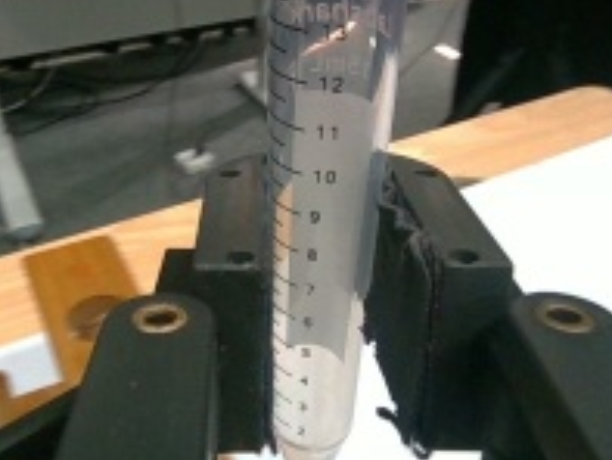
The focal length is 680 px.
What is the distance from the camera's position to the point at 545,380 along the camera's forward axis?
6.6 cm

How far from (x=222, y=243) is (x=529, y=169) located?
0.438m

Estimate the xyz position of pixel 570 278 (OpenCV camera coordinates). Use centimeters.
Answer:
(14.7, 2.6, 39.0)

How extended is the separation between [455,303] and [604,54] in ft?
4.860

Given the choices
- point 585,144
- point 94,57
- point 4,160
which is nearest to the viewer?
point 585,144

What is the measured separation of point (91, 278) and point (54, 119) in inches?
66.39

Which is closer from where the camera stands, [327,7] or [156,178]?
[327,7]

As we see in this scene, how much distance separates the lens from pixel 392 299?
0.295ft

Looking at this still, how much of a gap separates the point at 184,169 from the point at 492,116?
1.110 metres

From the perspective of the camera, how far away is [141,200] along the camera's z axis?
1.505 metres

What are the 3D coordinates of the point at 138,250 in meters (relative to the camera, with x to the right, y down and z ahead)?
(-0.106, 0.012, 0.419)

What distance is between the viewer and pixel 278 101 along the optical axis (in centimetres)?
7.8

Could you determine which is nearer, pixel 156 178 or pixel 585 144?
pixel 585 144

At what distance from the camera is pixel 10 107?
5.833ft

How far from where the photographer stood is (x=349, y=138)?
78 millimetres

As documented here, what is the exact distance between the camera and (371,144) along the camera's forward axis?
8.0cm

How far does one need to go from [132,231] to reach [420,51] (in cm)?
198.8

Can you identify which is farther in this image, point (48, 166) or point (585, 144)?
point (48, 166)

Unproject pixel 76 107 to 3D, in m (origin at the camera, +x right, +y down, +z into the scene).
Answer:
(-0.648, -0.345, 1.841)

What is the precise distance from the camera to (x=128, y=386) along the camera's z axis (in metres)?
0.062

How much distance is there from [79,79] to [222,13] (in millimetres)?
526

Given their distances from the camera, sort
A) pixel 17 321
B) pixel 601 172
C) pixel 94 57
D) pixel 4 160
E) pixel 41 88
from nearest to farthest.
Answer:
pixel 17 321, pixel 601 172, pixel 4 160, pixel 41 88, pixel 94 57

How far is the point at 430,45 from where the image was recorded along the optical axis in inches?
90.53
